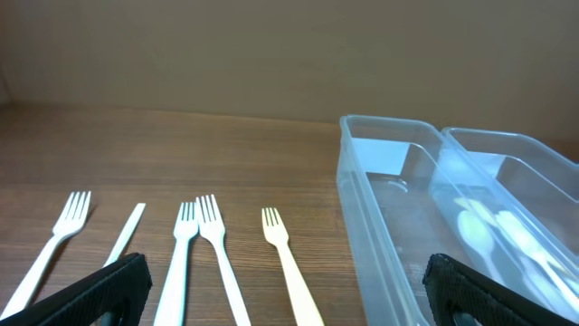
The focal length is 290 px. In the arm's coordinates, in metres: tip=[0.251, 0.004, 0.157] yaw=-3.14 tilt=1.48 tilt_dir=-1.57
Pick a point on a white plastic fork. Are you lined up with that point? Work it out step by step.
White plastic fork: pixel (69, 225)
Where the gripper would land if lowered vertically: below the image
Offset right in the image ≈ -0.230 m
Offset up in the image ≈ 0.173 m
Image right, in the arm's axes = (cos(yaw), sin(yaw)) = (cos(-3.14), sin(-3.14)) = (-1.000, -0.002)
Image up, in the arm's axes = (-sin(yaw), cos(yaw)) = (0.002, -1.000)
Move = offset right × image right + offset up × image up = -0.230 × (-1.000, -0.002) + 0.173 × (0.002, -1.000) = (0.230, -0.173) m
Goal = tip + move = (0.251, 0.004) + (0.230, -0.173) = (0.481, -0.169) m
Length of the move = √(0.230² + (-0.173)²) = 0.288 m
Lined up (within 0.02 m)? 0.288 ≥ 0.02, so no
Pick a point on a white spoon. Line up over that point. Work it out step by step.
White spoon: pixel (473, 229)
Where the gripper would land if lowered vertically: below the image
Offset right in the image ≈ 0.225 m
Offset up in the image ≈ 0.185 m
Image right, in the arm's axes = (cos(yaw), sin(yaw)) = (cos(-3.14), sin(-3.14)) = (-1.000, -0.002)
Image up, in the arm's axes = (-sin(yaw), cos(yaw)) = (0.002, -1.000)
Move = offset right × image right + offset up × image up = 0.225 × (-1.000, -0.002) + 0.185 × (0.002, -1.000) = (-0.225, -0.185) m
Goal = tip + move = (0.251, 0.004) + (-0.225, -0.185) = (0.026, -0.181) m
Length of the move = √((-0.225)² + (-0.185)²) = 0.291 m
Already lined up (within 0.02 m)? 0.291 ≥ 0.02, so no
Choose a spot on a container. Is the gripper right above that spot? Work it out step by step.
Container: pixel (419, 194)
Where the gripper would land if lowered vertically: below the image
Offset right in the image ≈ 0.205 m
Offset up in the image ≈ 0.282 m
Image right, in the arm's axes = (cos(yaw), sin(yaw)) = (cos(-3.14), sin(-3.14)) = (-1.000, -0.002)
Image up, in the arm's axes = (-sin(yaw), cos(yaw)) = (0.002, -1.000)
Move = offset right × image right + offset up × image up = 0.205 × (-1.000, -0.002) + 0.282 × (0.002, -1.000) = (-0.204, -0.282) m
Goal = tip + move = (0.251, 0.004) + (-0.204, -0.282) = (0.047, -0.278) m
Length of the move = √((-0.204)² + (-0.282)²) = 0.348 m
Lined up (within 0.02 m)? 0.348 ≥ 0.02, so no
